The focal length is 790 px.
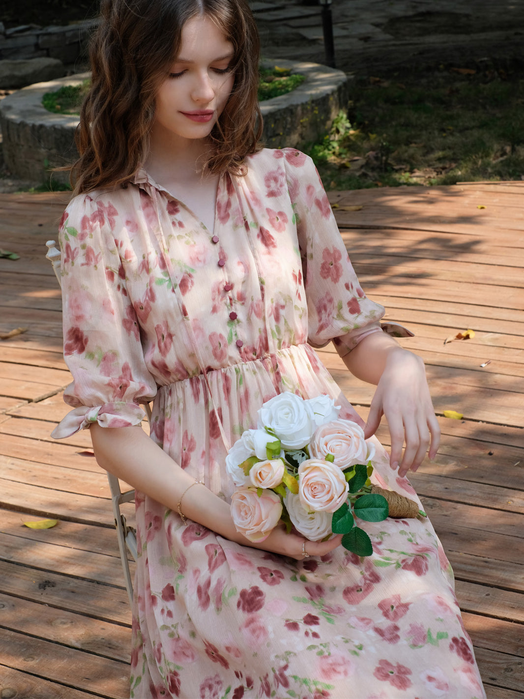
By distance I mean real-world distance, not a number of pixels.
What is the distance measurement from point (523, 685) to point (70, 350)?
132 centimetres

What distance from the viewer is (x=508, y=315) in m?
3.62

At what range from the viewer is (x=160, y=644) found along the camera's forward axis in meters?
1.47

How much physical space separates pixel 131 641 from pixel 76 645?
1.22 ft

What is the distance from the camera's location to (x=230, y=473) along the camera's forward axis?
4.46ft

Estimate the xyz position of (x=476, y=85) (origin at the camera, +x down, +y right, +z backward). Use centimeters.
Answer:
(-260, 212, -777)

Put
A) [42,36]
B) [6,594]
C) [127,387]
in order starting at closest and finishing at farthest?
1. [127,387]
2. [6,594]
3. [42,36]

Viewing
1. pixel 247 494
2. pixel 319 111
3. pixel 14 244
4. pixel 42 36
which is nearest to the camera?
pixel 247 494

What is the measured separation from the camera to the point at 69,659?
2092 millimetres

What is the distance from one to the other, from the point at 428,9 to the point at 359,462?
39.2 ft

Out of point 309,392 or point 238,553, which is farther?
point 309,392

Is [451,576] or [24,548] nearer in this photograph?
[451,576]

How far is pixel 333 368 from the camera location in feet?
11.3

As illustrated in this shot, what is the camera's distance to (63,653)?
2.12 meters

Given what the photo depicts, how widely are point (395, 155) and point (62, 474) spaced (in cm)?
425

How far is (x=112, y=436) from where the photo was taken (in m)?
1.58

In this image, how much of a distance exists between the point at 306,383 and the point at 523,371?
179cm

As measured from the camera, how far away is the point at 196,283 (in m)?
1.64

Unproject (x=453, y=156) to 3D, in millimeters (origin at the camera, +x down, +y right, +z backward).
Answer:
(-1493, 1482, -6082)

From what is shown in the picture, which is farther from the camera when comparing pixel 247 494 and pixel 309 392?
pixel 309 392

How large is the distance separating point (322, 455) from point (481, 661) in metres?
0.99

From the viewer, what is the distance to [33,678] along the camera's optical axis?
6.68ft

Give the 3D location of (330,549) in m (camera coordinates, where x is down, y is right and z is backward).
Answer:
(0.34, 0.12, -1.35)
